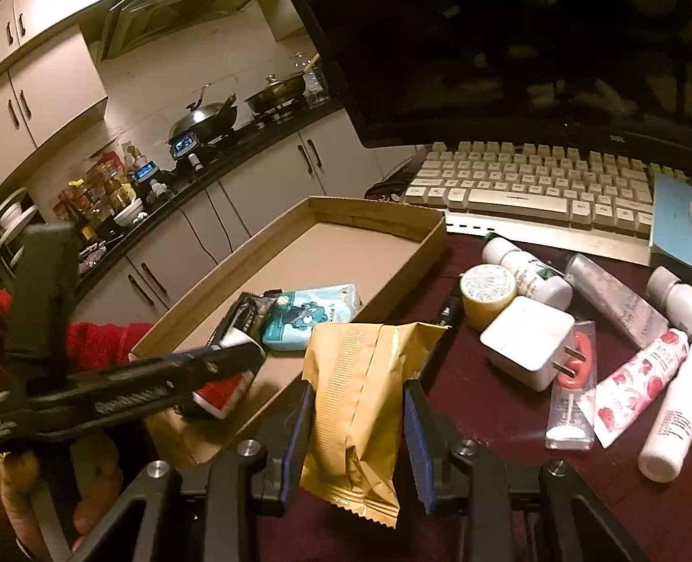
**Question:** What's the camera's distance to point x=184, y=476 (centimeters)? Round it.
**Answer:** 6 centimeters

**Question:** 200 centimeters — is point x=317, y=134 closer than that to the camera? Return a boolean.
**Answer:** true

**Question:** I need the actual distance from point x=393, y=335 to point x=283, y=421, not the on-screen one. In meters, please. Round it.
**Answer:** 0.05 meters

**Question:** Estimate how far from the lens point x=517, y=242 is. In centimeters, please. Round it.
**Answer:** 26 centimeters

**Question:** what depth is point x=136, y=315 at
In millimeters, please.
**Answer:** 816 millimeters

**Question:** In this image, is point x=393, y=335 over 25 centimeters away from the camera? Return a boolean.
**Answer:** false

